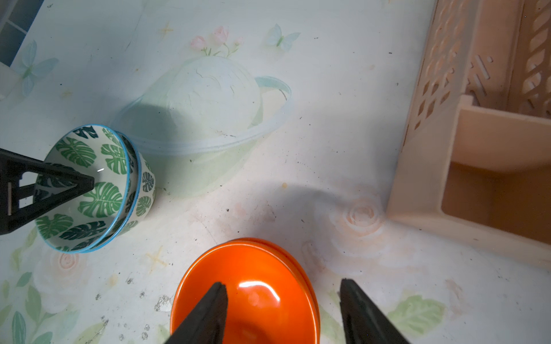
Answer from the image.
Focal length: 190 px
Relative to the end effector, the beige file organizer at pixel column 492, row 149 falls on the right.
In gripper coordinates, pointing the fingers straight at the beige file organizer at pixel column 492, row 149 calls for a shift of 157 mm right and 41 mm up.
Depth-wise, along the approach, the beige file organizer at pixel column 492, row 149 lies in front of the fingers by 73 mm.
